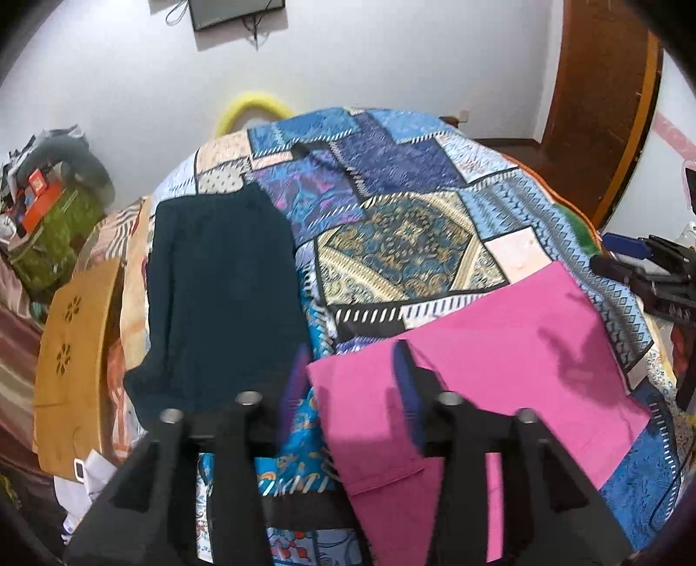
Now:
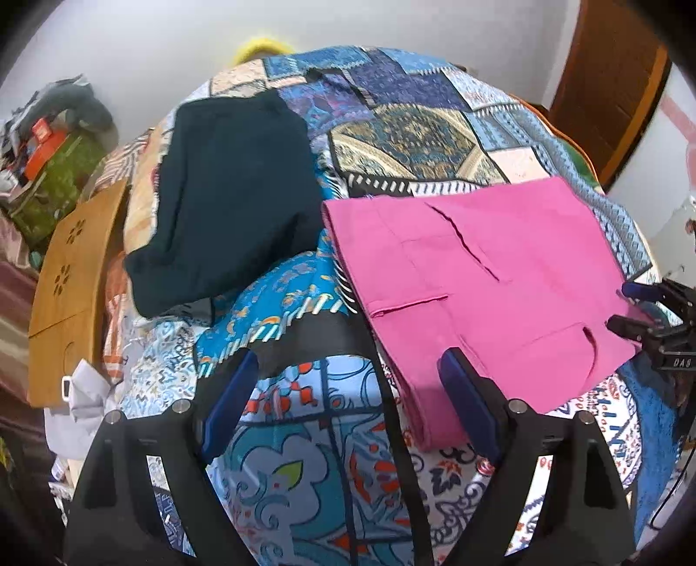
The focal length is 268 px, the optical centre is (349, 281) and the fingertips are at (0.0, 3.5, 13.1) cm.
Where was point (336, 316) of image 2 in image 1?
[323, 495]
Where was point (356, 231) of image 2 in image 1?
[338, 401]
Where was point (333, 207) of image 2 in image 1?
[315, 372]
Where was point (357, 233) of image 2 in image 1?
[339, 404]
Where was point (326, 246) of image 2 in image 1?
[312, 412]
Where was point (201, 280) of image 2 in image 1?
[202, 407]
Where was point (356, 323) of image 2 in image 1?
[341, 498]
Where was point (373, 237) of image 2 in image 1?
[355, 407]
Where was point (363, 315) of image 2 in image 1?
[345, 493]
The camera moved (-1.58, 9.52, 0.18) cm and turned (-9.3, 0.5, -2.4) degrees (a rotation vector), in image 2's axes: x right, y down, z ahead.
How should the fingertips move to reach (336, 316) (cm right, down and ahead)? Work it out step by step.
Same point in image 1: (323, 495)
Lens distortion: too large to triangulate
Estimated depth ≈ 15.2 cm
Right of the camera = (x − centre x) × depth / focal length = (336 − 349) × 15.2 / 268 = -0.7 cm
Down from the camera = (y − centre y) × depth / focal length = (316 − 281) × 15.2 / 268 = 2.0 cm
From the fingertips = (right, down, depth) − fingertips = (-0.7, 2.0, 15.2) − (0.0, 3.5, 13.1) = (-0.7, -1.5, 2.1) cm
If I closed now, would that point be between the fingertips? no
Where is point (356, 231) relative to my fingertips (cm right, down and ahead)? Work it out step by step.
Same point in image 1: (338, 401)
Lens distortion: too large to triangulate
Estimated depth ≈ 18.3 cm
Right of the camera = (x − centre x) × depth / focal length = (356 − 349) × 18.3 / 268 = 0.5 cm
Down from the camera = (y − centre y) × depth / focal length = (231 − 281) × 18.3 / 268 = -3.4 cm
From the fingertips = (right, down, depth) − fingertips = (0.5, -3.4, 18.3) − (0.0, 3.5, 13.1) = (0.5, -6.9, 5.2) cm
If I closed now, would that point be between the fingertips? no
